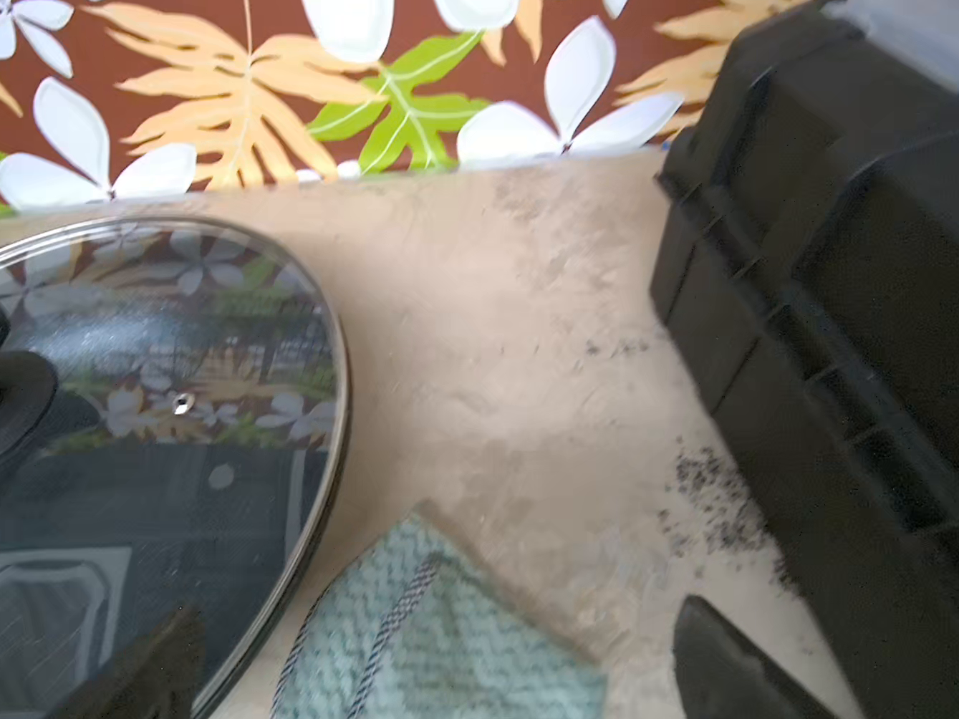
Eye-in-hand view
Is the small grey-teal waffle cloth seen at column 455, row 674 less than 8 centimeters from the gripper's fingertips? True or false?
False
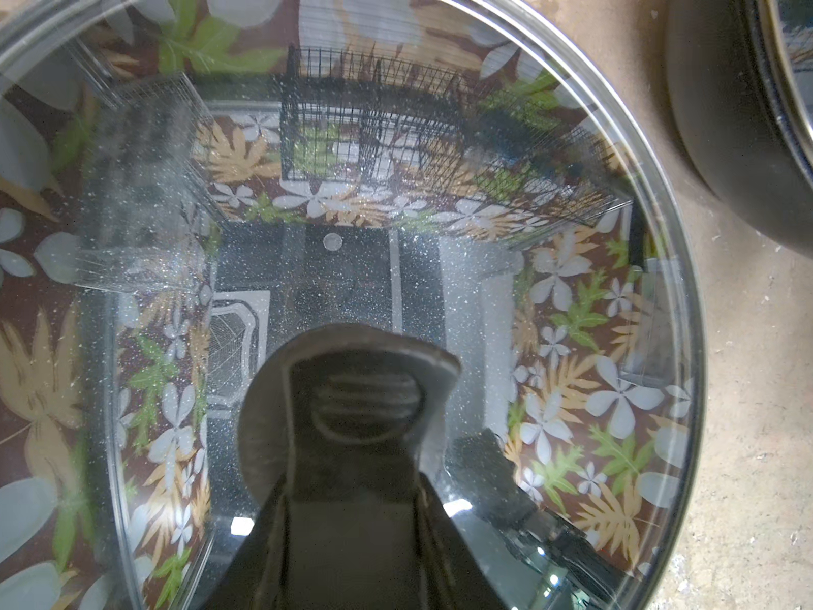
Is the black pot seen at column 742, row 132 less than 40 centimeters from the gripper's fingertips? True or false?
True
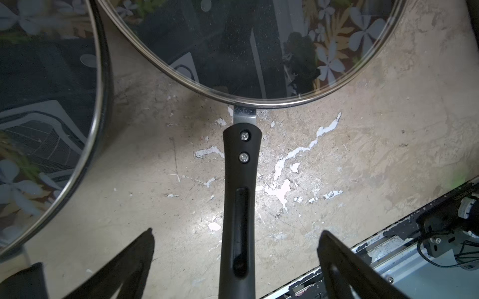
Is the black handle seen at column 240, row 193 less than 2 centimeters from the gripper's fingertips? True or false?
False
